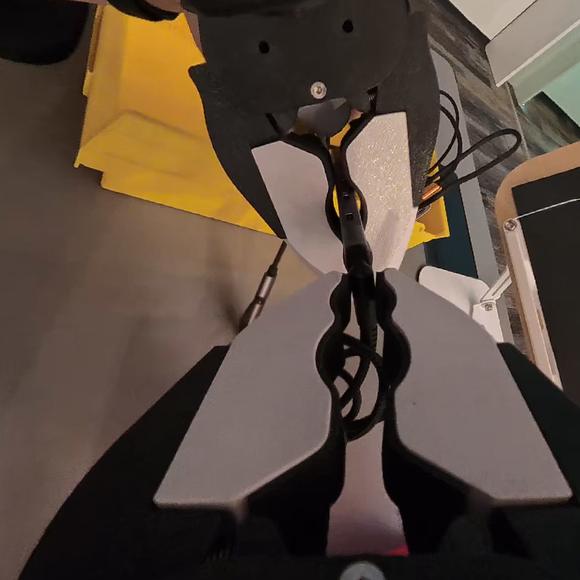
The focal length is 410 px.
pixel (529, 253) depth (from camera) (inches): 14.6
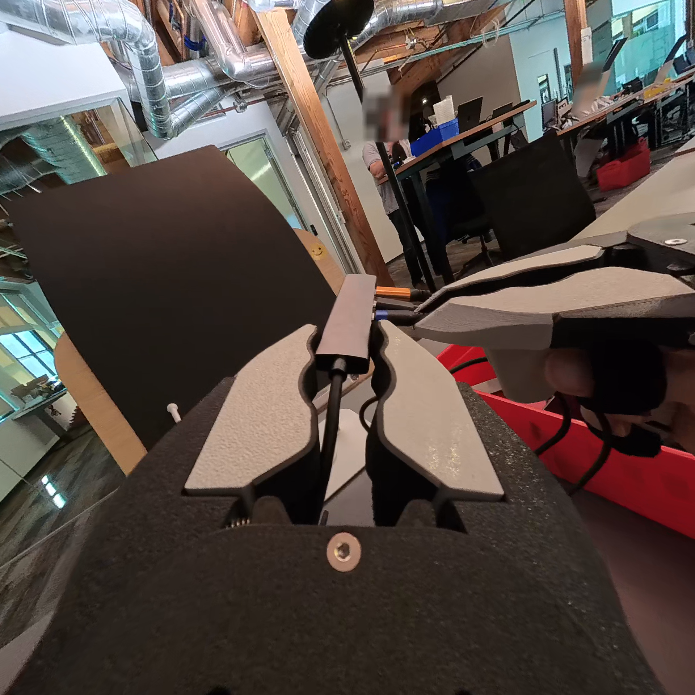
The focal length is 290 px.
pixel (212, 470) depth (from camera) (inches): 2.6
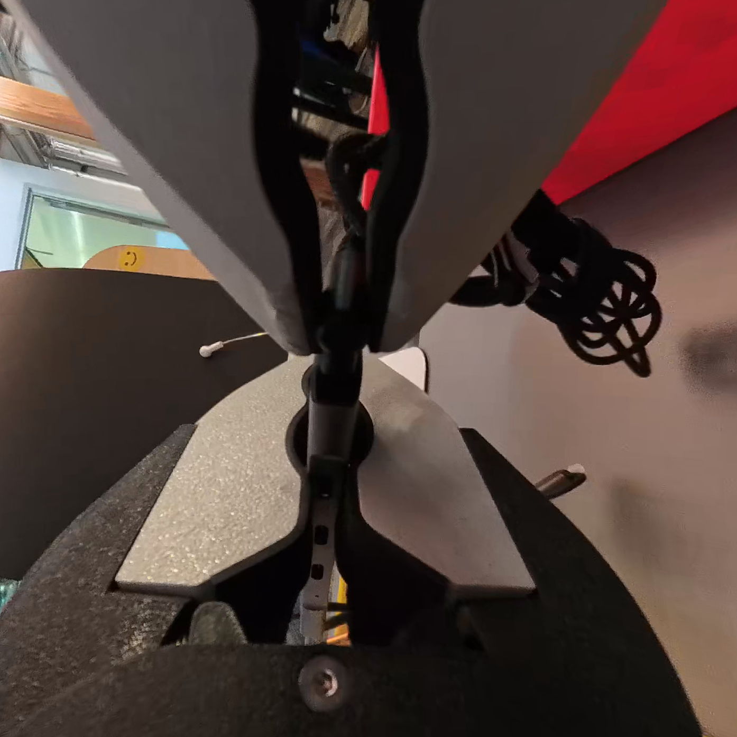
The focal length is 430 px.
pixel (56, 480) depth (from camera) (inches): 14.2
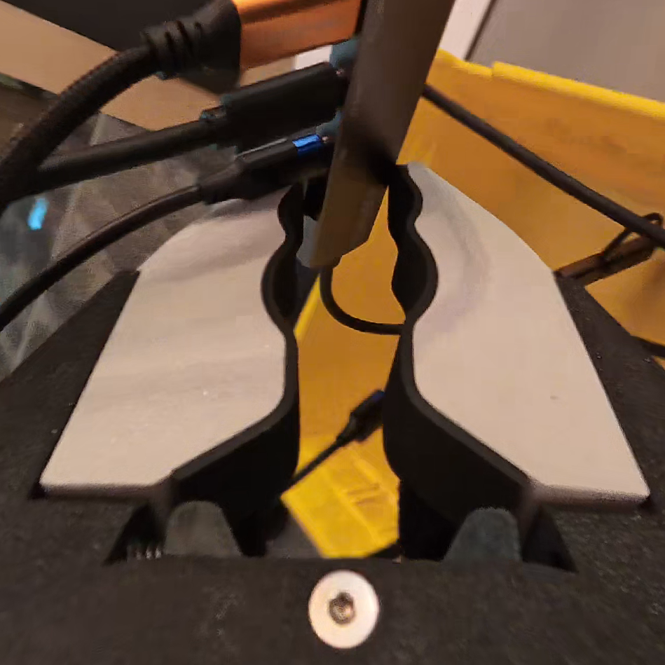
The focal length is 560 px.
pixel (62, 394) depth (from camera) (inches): 3.0
